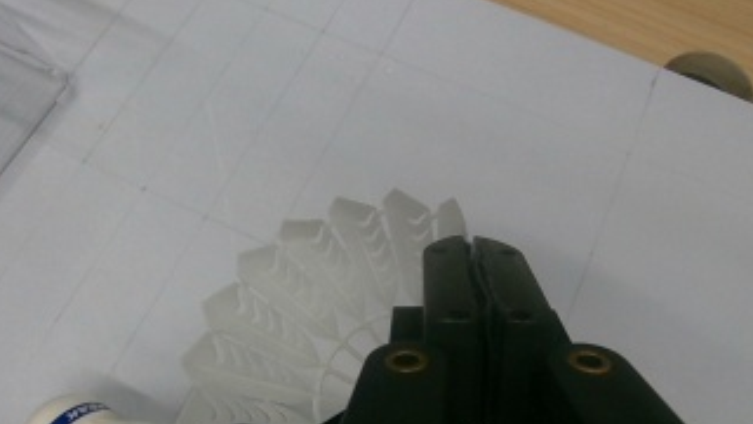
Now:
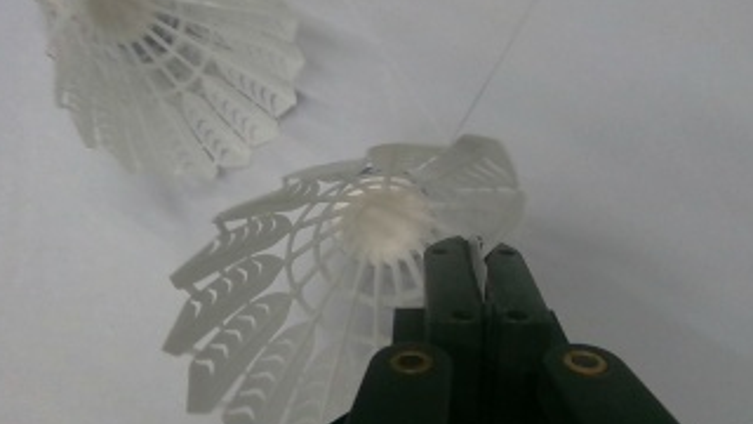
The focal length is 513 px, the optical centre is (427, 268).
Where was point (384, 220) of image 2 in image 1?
out of view
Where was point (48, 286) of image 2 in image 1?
out of view
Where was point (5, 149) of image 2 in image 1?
out of view
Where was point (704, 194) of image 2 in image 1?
out of view
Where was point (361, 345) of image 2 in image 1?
out of view
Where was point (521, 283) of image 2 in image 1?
on the gripper
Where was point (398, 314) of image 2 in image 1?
on the gripper
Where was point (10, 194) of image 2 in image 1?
out of view
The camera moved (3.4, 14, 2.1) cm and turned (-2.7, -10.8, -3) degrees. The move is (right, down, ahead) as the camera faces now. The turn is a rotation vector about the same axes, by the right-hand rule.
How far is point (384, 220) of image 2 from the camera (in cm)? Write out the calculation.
In image 1: out of view, so can't triangulate
Depth ~ 14.5 cm
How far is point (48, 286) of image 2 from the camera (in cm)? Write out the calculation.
In image 1: out of view, so can't triangulate
Depth ~ 16.2 cm
